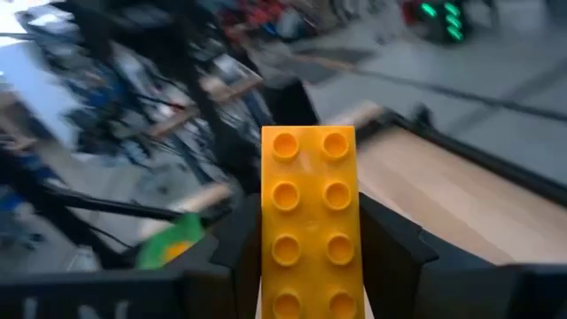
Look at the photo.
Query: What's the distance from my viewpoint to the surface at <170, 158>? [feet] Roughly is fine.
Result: 11
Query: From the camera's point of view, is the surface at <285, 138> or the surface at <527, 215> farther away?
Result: surface at <527, 215>
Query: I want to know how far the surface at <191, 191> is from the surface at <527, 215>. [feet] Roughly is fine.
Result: 8
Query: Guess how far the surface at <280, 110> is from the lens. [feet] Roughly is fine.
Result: 8
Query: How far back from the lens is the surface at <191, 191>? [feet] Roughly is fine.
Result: 9
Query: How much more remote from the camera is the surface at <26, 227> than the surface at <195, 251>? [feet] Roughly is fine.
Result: 10
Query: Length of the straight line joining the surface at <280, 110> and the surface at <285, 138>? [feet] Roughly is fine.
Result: 8
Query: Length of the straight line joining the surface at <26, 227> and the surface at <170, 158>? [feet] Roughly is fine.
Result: 6
